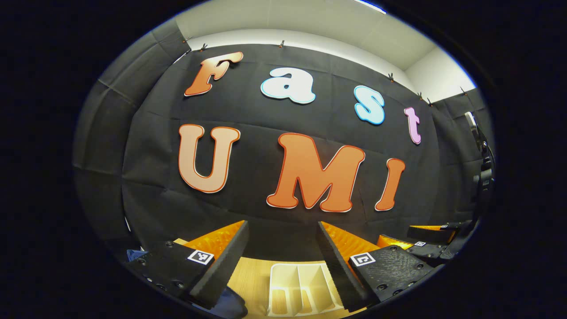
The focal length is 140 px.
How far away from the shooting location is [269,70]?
55.5 cm

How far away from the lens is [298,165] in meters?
0.53

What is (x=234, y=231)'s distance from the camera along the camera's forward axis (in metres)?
0.11

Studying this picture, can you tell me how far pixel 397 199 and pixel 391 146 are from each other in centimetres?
32.1

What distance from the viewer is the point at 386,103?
57.4 centimetres

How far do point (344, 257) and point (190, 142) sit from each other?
66.4cm

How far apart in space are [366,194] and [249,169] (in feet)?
1.72

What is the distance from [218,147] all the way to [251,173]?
182 mm

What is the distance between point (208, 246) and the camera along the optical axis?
0.08 m

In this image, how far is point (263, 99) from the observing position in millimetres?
543

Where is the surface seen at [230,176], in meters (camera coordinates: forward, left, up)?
(0.529, 0.202, -0.063)

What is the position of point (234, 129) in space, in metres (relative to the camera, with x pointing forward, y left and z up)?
(0.529, 0.187, 0.149)

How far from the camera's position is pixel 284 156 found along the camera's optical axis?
533 millimetres

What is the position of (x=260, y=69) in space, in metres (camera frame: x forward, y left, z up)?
(0.553, 0.105, 0.519)

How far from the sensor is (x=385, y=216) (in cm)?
54.7

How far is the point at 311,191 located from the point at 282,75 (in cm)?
60.9

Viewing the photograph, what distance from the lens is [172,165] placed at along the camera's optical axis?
53.5cm

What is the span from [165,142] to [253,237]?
65.8 cm
